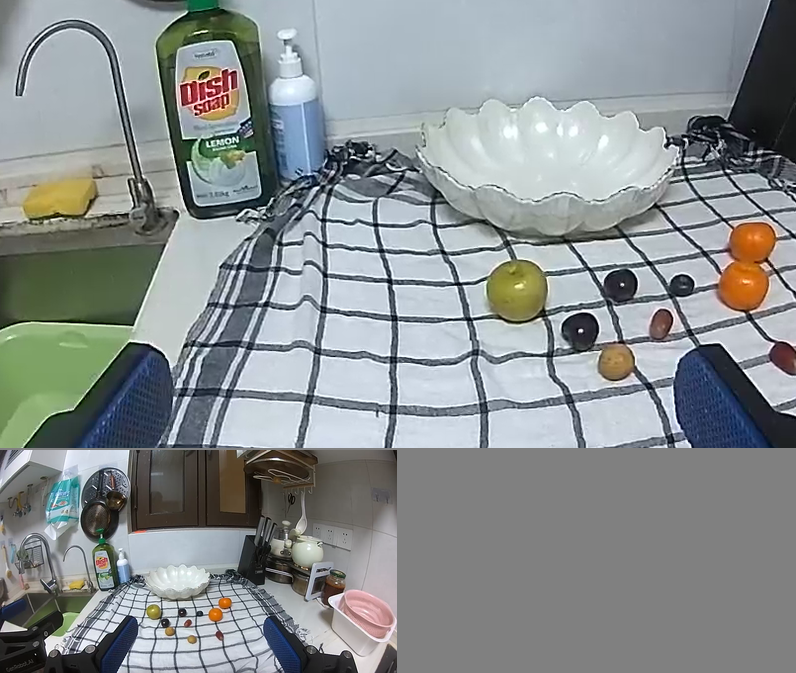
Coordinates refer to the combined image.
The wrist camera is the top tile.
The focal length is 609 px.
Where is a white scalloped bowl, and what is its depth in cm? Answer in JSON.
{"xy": [545, 168], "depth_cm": 71.7}
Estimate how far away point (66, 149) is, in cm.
70.6
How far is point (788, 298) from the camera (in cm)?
46.1
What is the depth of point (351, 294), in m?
0.515
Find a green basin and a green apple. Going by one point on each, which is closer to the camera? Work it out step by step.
Green basin: pixel (16, 384), depth ≈ 61.9 cm
Green apple: pixel (517, 290), depth ≈ 45.3 cm
Comparison: 45.3 < 61.9
Closer to the camera: green apple
